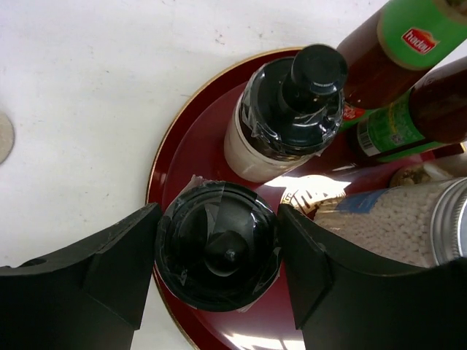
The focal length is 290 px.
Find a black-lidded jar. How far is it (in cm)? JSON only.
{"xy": [287, 113], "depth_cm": 14.7}
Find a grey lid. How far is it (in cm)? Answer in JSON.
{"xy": [448, 227], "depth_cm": 11.8}
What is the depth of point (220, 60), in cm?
27.6
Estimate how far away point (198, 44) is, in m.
0.275
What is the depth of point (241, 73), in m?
0.258
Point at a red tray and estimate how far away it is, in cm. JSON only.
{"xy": [190, 151], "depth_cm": 25.8}
